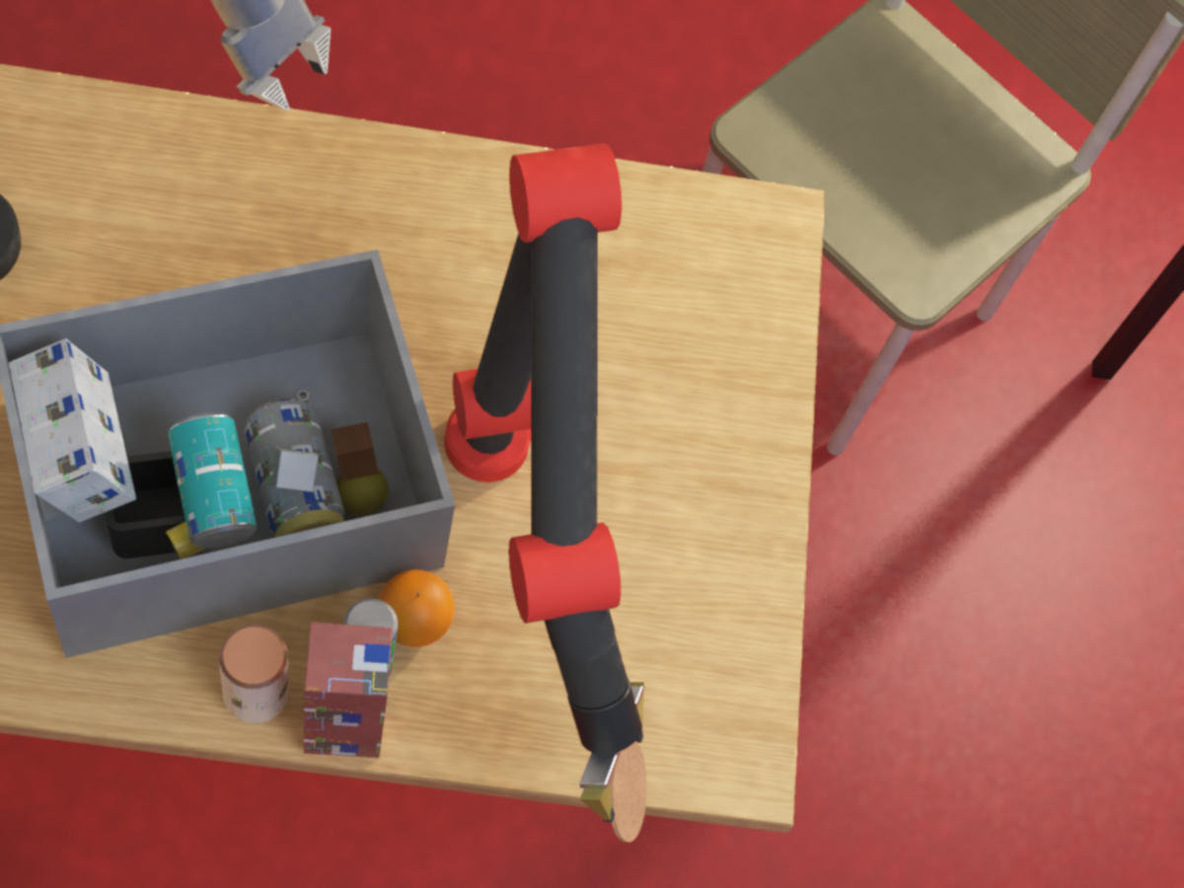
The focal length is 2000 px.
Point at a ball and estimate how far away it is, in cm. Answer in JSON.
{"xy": [363, 493], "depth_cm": 209.8}
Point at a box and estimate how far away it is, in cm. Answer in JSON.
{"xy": [346, 690], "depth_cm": 184.7}
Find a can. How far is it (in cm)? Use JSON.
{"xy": [254, 673], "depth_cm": 193.1}
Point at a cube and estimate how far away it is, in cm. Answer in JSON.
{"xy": [294, 470], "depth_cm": 201.0}
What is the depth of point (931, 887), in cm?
294.7
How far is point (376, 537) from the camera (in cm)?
199.5
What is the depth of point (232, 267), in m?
2.251
